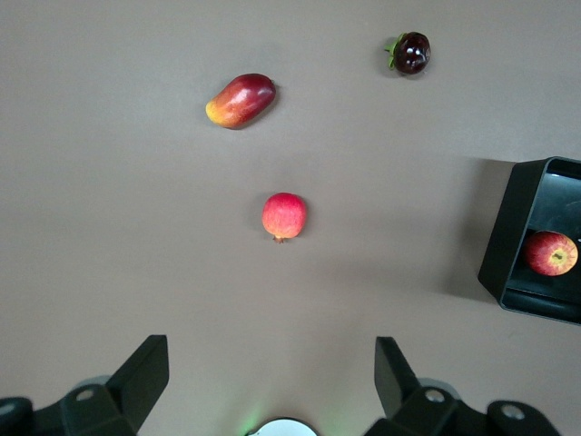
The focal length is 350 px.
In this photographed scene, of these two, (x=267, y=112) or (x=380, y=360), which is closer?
(x=380, y=360)

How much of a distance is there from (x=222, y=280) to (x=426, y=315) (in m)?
0.40

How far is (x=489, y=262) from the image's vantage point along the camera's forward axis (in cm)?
60.9

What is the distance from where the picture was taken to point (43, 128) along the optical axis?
25.92 inches

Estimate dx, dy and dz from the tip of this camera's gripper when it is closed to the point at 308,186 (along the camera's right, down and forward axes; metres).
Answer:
(0.037, -0.126, 0.475)

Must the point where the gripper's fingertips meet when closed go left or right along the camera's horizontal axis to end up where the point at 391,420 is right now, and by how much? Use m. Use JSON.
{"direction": "right", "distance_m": 0.035}

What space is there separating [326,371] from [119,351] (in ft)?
1.42

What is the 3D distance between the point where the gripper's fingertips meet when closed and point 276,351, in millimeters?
575

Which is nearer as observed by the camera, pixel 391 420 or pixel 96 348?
pixel 391 420

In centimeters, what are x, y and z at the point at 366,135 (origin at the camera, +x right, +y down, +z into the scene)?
(12.7, -15.1, 61.5)

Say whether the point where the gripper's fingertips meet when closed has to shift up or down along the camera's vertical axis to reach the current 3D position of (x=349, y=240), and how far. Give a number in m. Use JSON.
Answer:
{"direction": "up", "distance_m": 0.028}

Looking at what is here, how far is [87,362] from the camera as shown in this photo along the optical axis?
0.74m

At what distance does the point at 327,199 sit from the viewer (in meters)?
0.64

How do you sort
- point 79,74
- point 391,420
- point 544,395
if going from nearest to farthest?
1. point 391,420
2. point 79,74
3. point 544,395

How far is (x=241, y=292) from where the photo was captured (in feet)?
2.26

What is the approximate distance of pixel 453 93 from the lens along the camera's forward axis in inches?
23.30

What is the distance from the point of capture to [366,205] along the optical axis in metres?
0.64

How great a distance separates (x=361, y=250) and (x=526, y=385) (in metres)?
0.42

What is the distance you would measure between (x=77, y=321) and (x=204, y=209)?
37.1 centimetres

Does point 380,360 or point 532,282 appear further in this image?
point 532,282

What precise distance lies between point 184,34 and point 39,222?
0.46 metres

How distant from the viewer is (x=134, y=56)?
2.041 feet

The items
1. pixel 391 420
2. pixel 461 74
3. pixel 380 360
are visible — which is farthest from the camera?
pixel 461 74

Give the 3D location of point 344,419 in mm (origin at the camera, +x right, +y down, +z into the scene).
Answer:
(105, 407, 721)

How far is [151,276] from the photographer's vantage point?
27.44 inches

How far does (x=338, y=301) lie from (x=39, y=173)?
2.059ft

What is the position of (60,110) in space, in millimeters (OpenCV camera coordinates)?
(-434, -208, 650)
